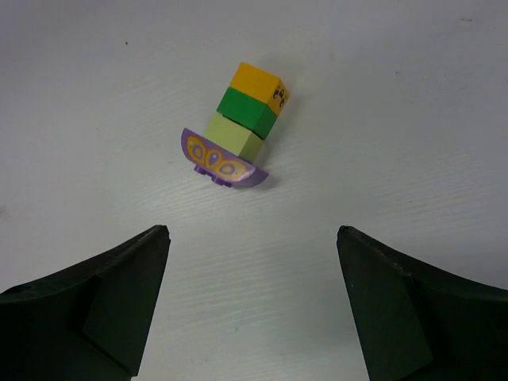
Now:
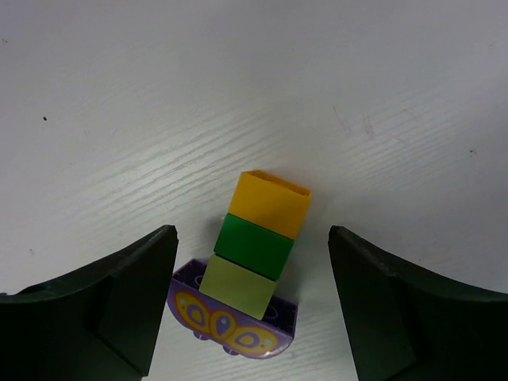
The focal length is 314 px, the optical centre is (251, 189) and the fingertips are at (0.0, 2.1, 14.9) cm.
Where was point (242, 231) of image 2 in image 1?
[235, 98]
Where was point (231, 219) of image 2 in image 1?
[230, 90]
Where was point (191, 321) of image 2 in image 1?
[194, 156]
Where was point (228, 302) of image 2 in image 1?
[219, 144]
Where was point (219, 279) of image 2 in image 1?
[216, 128]
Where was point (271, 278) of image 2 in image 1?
[249, 128]
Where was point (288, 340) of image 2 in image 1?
[252, 169]
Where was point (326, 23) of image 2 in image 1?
out of view
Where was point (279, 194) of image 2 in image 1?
[261, 75]
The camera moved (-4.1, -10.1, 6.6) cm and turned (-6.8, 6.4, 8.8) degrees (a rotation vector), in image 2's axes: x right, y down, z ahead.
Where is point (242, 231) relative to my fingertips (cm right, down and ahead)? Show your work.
Match in image 1: (235, 98)
Lens distortion: small
With the camera's turn undone = (235, 98) rotated by (6.8, -6.4, -8.8) degrees = (181, 61)
Disparity in y = 61 − 231 = -170 px
Pixels from centre = 61 − 189 = -128 px
Depth = (focal length × move down − pixels from centre × move ahead) ÷ disparity = (314 × (-10.1) − (-128) × 6.6) ÷ (-170) = (-3171.4 − (-844.8)) ÷ (-170) = -2326.6 ÷ (-170) = 13.7 cm
Right of the camera = (x − centre x) × depth ÷ focal length = (242 − 251) × 13.7 ÷ 314 = -0.4 cm
Down from the camera = (y − centre y) × depth ÷ focal length = (231 − 189) × 13.7 ÷ 314 = 1.8 cm
Offset = (right, down, depth) − fingertips = (-0.4, 1.8, 13.7) − (0.0, 2.1, 14.9) = (-0.4, -0.3, -1.2) cm
Between the fingers? maybe
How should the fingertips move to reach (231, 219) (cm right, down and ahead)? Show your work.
Match in image 1: (230, 90)
Lens distortion: small
With the camera's turn undone = (230, 90) rotated by (6.8, -6.4, -8.8) degrees = (174, 53)
Disparity in y = 53 − 219 = -166 px
Pixels from centre = 53 − 189 = -136 px
Depth = (focal length × move down − pixels from centre × move ahead) ÷ disparity = (314 × (-10.1) − (-136) × 6.6) ÷ (-166) = (-3171.4 − (-897.6)) ÷ (-166) = -2273.8 ÷ (-166) = 13.7 cm
Right of the camera = (x − centre x) × depth ÷ focal length = (231 − 251) × 13.7 ÷ 314 = -0.9 cm
Down from the camera = (y − centre y) × depth ÷ focal length = (219 − 189) × 13.7 ÷ 314 = 1.3 cm
Offset = (right, down, depth) − fingertips = (-0.9, 1.3, 13.7) − (0.0, 2.1, 14.9) = (-0.9, -0.8, -1.2) cm
Between the fingers? maybe
